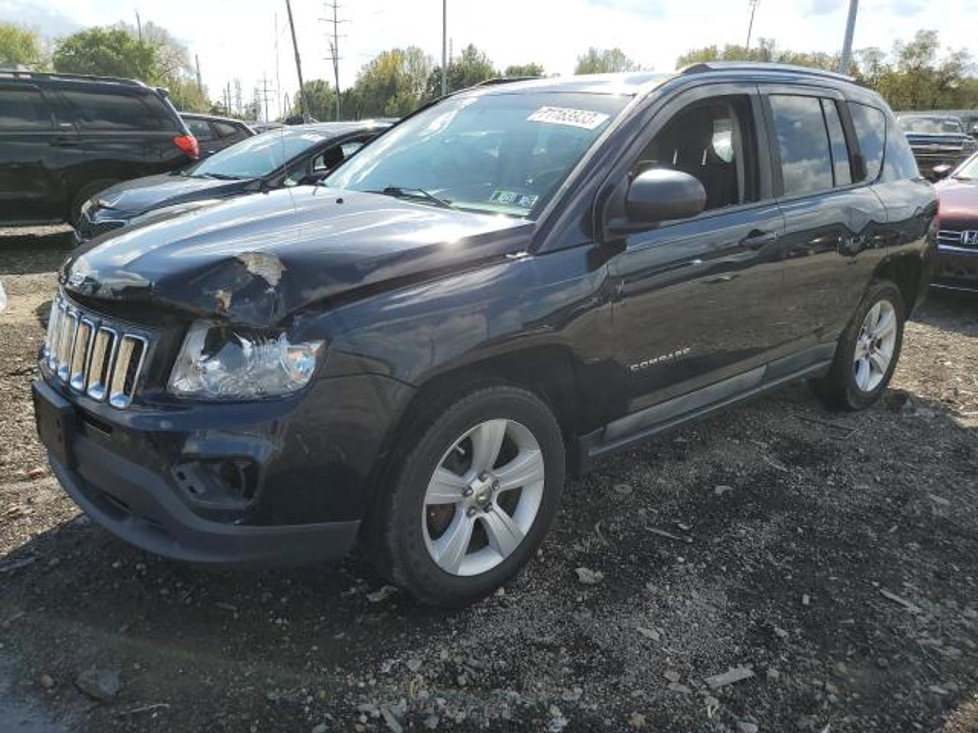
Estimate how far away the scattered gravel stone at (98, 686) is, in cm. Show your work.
Endpoints: (74, 683), (122, 683)
True size ≈ 14.1 cm
Size in pixels = 122 - 74 = 48 px
Focal length ≈ 780 px
Distance from the camera = focal length * true size / size in pixels = 780 * 14.1 / 48 = 229.1 cm
